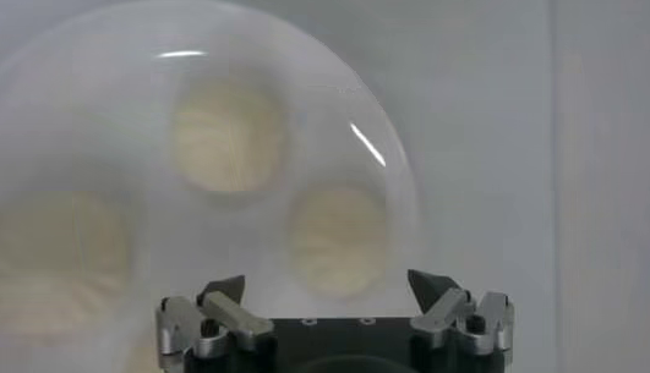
Determine whether the surface at (75, 138) is positioned farther from the camera than the surface at (331, 204).
No

Determine whether the surface at (162, 97) is positioned farther from the camera than the surface at (571, 26).
No

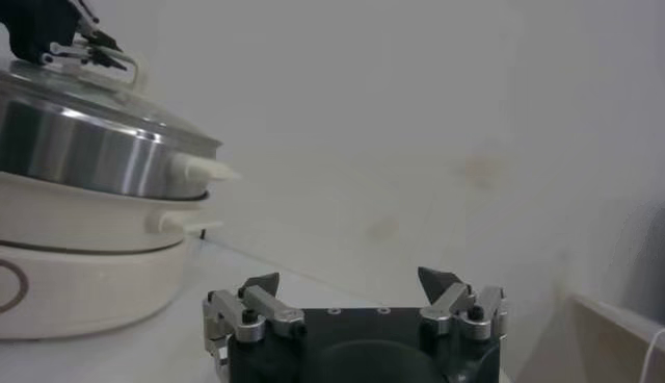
Determine whether the surface at (624, 274) is positioned farther from the camera than the surface at (102, 239).
Yes

Determine whether the surface at (207, 223) is positioned farther from the camera than the surface at (294, 218).
No

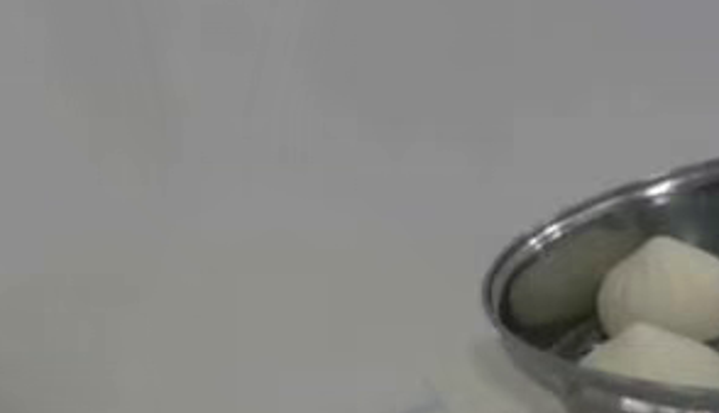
Determine whether the surface at (602, 223) is positioned farther from the camera than the surface at (436, 182).
No

